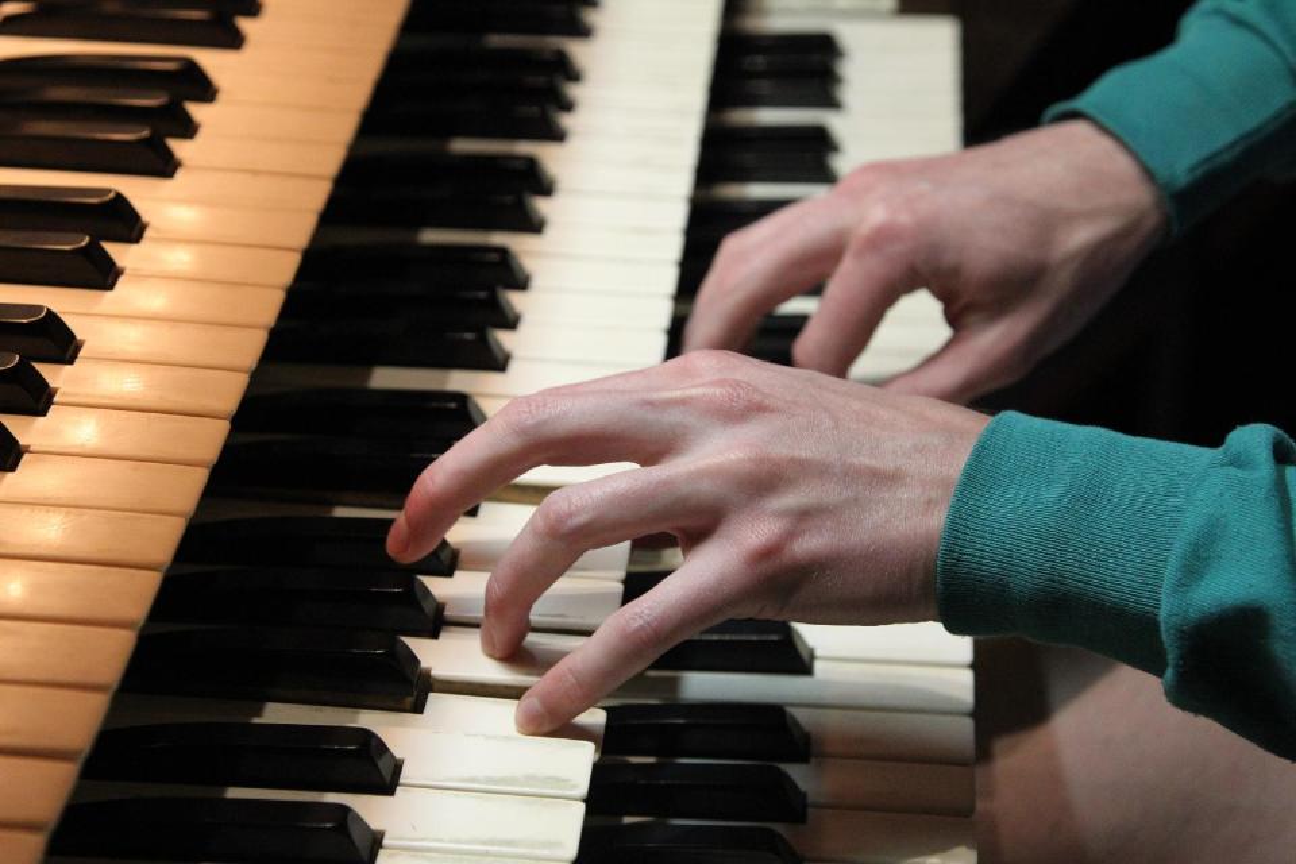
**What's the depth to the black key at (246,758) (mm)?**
around 596mm

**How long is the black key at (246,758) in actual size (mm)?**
around 85mm

